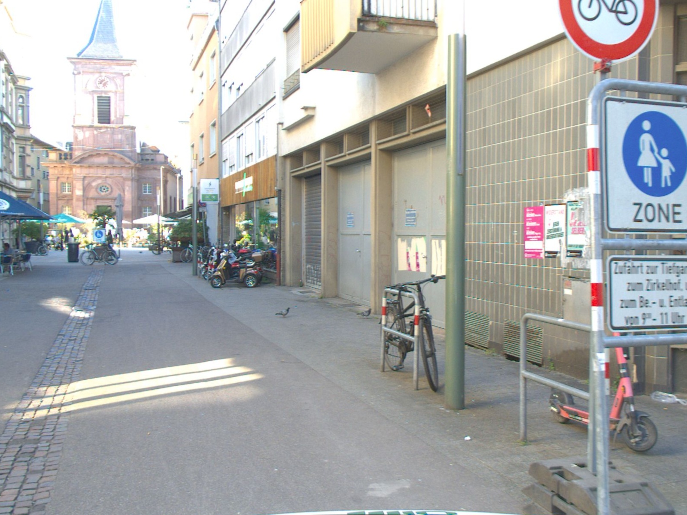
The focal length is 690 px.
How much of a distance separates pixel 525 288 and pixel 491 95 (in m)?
2.55

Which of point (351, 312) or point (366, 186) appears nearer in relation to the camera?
point (351, 312)

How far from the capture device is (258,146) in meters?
24.3

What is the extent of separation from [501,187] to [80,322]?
28.6ft

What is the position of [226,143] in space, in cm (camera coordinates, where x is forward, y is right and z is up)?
(3088, -515, 480)

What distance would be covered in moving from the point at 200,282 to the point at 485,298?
14880 mm

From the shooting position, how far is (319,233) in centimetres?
1926

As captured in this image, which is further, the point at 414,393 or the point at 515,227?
the point at 515,227

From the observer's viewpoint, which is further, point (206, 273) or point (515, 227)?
point (206, 273)

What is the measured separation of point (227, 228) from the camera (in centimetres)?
3206

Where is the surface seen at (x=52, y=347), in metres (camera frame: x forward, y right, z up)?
(10.26, -4.24, -1.25)

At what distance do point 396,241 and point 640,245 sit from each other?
7256mm

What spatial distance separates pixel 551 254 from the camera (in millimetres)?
8002

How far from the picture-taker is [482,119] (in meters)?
9.53

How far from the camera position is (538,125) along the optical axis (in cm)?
827

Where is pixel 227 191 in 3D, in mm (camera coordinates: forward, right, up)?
(30650, -5109, 2789)

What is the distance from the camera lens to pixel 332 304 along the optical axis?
15.6 meters

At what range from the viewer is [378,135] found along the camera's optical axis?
1352cm

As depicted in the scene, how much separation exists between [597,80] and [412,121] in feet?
16.4

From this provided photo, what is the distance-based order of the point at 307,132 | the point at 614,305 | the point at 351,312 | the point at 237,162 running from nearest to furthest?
the point at 614,305, the point at 351,312, the point at 307,132, the point at 237,162

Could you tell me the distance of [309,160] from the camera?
61.2 feet

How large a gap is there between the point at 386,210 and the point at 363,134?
2.29 m

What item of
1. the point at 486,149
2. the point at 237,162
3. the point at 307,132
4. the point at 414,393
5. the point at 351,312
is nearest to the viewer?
the point at 414,393
